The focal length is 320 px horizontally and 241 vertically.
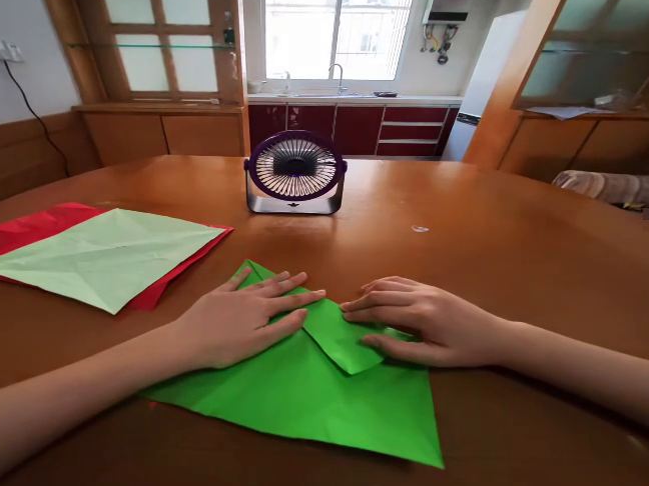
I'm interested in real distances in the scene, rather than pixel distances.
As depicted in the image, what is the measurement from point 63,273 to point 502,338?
450mm

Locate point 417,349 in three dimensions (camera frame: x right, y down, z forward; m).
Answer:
(0.070, 0.108, 0.272)

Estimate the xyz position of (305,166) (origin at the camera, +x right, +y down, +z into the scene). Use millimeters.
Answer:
(-33, -170, 511)

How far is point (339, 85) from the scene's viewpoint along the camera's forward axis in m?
3.03

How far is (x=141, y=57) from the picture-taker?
1.64m

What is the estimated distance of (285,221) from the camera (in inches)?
20.14

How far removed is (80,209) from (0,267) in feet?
0.59

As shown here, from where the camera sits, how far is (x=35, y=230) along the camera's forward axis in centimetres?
41.5

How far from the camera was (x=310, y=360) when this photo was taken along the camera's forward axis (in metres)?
0.28

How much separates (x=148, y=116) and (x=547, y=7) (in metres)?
2.02

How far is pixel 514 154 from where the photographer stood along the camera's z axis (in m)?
1.88

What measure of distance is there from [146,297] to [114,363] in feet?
0.41

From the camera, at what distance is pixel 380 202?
0.64 metres

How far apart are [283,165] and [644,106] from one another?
8.512 ft

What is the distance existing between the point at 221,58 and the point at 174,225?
1.65 meters

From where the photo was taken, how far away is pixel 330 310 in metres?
0.34

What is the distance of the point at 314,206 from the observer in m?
0.56

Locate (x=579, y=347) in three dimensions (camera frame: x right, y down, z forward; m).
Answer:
(0.191, 0.102, 0.280)
